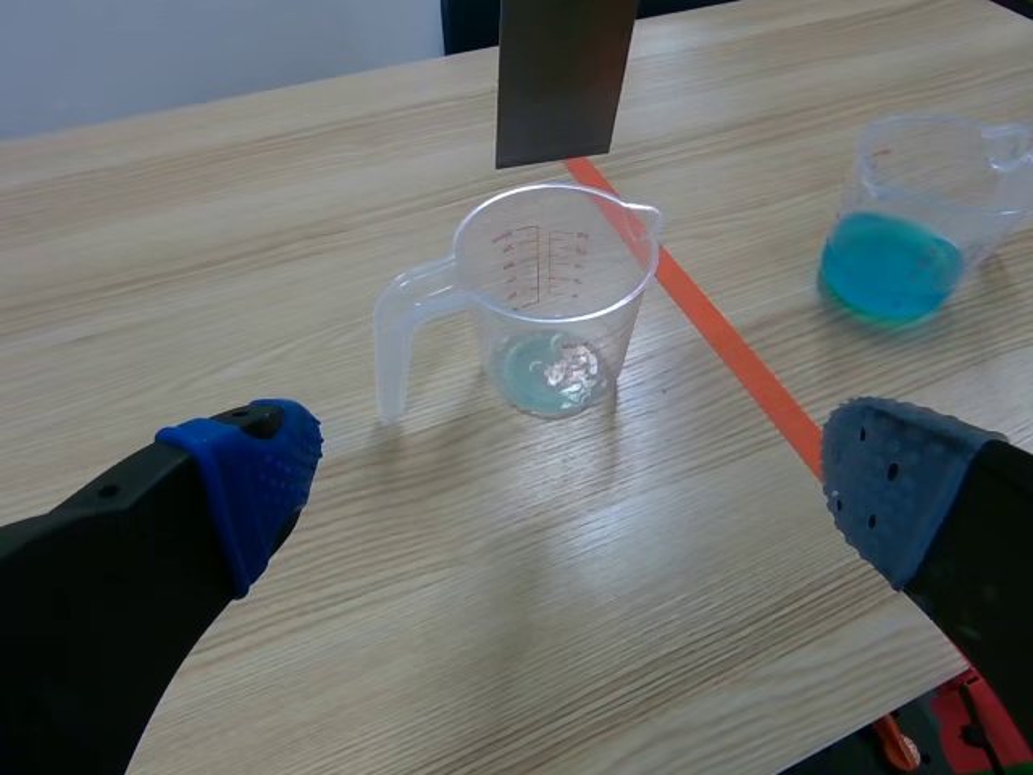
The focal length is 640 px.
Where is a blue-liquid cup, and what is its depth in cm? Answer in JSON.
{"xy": [941, 186], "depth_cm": 37.5}
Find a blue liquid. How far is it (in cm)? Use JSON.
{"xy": [894, 270], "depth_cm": 35.4}
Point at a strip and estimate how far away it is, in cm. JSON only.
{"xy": [701, 310], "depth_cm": 39.1}
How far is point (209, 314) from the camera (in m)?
0.398
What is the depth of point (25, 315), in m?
0.398
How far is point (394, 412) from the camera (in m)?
0.339
